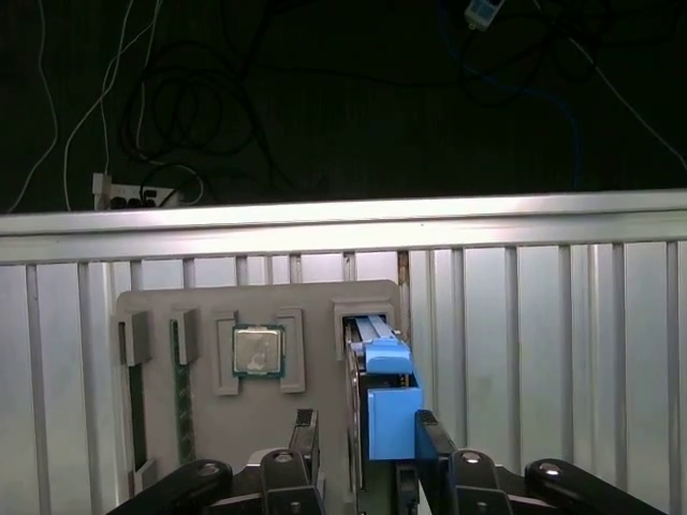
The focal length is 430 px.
From the camera, which is not to the left of the other, the processor chip located at (258,351) or the disk? Answer: the disk
Which way, left or right, should the view swing so the shot moves off the processor chip located at (258,351) and onto the disk? Answer: right
Someone says the processor chip located at (258,351) is nearer to the camera than the disk. Are they right? Answer: no
For the processor chip located at (258,351) and the disk to be equally far from the camera by moving only the disk, should the disk go toward the camera or away from the camera? Answer: away from the camera
